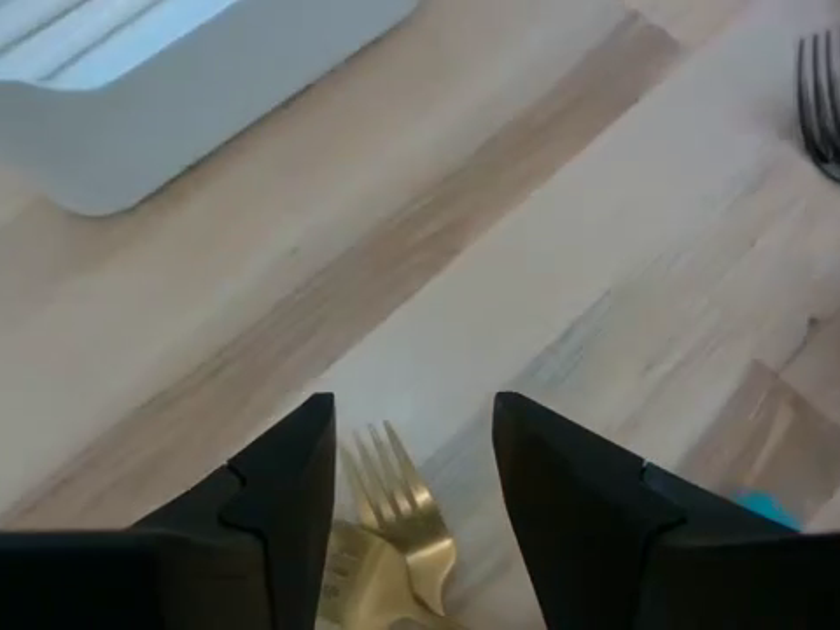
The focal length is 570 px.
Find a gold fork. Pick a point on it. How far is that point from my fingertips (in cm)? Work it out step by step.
Where the fingertips would meet: pixel (417, 419), depth ≈ 11.0 cm
Gold fork: pixel (399, 513), depth ≈ 17.2 cm
Forward = object depth - fingertip depth = 17.2 - 11.0 = 6.2 cm
Right of the fingertips ≈ 0.1 cm
Down from the fingertips ≈ 4.0 cm
Straight-line distance = sqrt(forward^2 + right^2 + down^2) = sqrt(6.2^2 + 0.1^2 + 4.0^2) = 7.4 cm
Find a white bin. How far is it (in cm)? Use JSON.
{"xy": [104, 139], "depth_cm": 17.9}
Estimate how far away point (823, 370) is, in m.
0.178
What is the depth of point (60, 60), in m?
0.235
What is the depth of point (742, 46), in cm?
21.9
